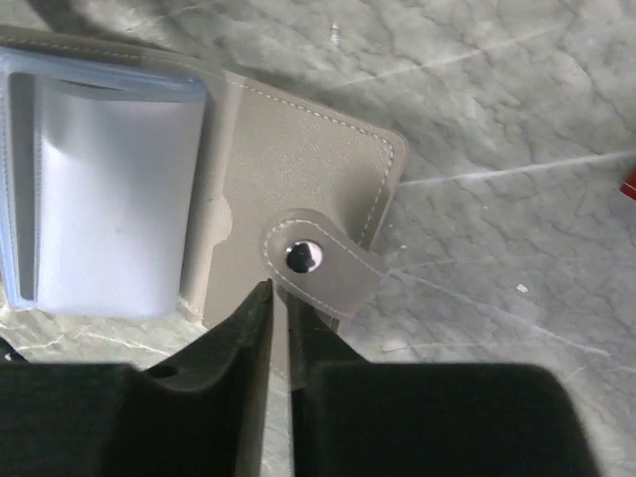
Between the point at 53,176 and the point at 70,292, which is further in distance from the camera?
the point at 70,292

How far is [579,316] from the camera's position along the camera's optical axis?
6.78 inches

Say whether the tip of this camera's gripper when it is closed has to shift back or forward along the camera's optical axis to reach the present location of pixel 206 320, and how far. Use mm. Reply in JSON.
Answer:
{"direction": "forward", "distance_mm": 48}

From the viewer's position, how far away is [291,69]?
0.477ft

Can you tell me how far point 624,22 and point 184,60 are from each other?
0.14 meters

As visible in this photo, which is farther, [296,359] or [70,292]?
[70,292]

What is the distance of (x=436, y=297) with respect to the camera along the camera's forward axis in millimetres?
178

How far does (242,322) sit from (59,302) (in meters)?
0.10

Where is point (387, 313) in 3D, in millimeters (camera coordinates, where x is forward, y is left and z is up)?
(186, -29, -32)

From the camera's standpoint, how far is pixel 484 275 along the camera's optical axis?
0.17 metres

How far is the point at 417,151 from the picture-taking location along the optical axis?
152 mm

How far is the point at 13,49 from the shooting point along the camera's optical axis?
0.12m

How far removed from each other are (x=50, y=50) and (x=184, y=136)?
0.05 m

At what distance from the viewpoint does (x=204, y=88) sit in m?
0.14

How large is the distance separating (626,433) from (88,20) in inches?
10.86

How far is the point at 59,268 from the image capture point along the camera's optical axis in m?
0.15

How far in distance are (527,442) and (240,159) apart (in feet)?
0.46

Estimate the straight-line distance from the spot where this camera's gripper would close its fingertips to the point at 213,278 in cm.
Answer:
4.6

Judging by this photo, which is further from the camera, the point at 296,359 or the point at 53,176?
the point at 53,176

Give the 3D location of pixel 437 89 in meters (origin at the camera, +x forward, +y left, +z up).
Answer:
(0.142, -0.039, 0.048)

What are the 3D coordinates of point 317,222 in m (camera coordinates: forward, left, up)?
(0.134, 0.000, 0.005)

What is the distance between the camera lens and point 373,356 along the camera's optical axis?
198 millimetres

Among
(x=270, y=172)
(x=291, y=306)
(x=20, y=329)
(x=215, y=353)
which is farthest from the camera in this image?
(x=20, y=329)

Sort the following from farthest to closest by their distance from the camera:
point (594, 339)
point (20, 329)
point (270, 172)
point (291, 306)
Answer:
point (20, 329), point (594, 339), point (270, 172), point (291, 306)

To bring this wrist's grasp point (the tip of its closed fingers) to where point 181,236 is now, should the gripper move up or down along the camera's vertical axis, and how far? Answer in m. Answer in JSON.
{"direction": "up", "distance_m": 0.019}

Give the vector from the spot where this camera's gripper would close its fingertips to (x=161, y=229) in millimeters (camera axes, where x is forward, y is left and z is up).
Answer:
(4, 43, 21)
